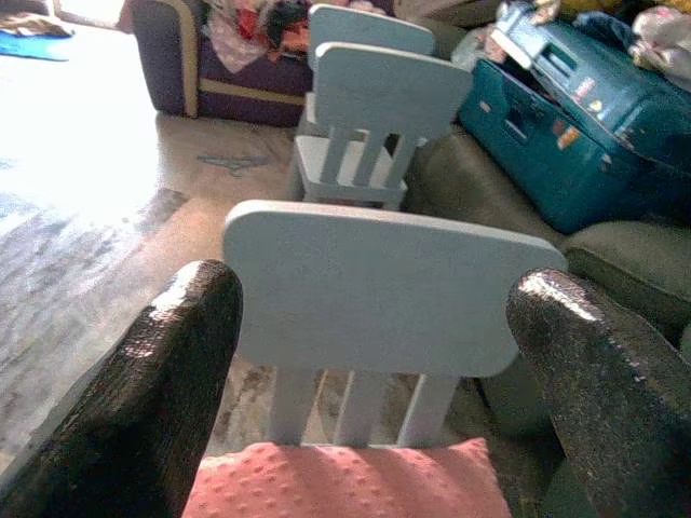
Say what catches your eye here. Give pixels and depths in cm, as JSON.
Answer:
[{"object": "pillow", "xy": [346, 479], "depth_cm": 51.0}]

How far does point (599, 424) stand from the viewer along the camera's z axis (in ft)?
0.23

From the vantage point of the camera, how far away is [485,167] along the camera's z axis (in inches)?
43.25

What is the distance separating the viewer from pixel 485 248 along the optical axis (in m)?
0.46

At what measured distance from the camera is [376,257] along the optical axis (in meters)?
0.45

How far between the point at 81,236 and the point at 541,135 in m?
1.22

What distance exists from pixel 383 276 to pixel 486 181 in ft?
2.29

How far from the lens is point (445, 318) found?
498 millimetres

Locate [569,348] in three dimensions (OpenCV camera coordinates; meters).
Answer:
(0.040, 0.017, 0.080)

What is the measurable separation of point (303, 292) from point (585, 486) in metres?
0.39

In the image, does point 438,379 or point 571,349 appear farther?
point 438,379

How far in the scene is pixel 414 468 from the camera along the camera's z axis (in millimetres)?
545

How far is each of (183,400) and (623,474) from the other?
0.224ft

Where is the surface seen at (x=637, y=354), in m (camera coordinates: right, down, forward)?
(0.044, 0.015, 0.067)

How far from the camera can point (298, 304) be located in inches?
17.97

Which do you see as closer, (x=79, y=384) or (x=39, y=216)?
(x=79, y=384)

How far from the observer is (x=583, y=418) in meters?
0.07
